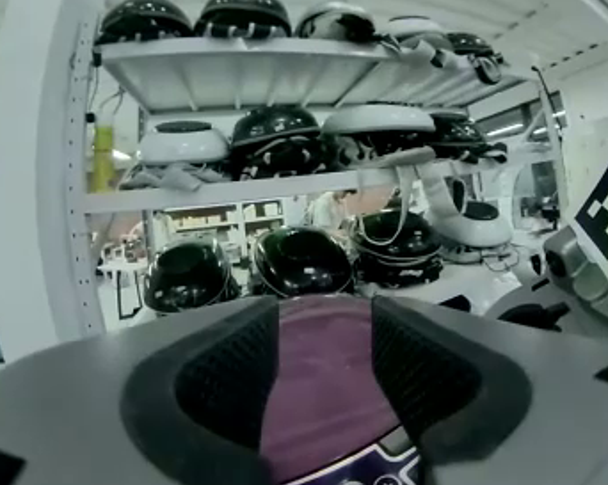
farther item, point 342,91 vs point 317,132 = Point 342,91.
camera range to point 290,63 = 749 millimetres.
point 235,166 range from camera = 761 millimetres.
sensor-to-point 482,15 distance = 1553 millimetres.
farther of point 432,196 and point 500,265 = Point 500,265.
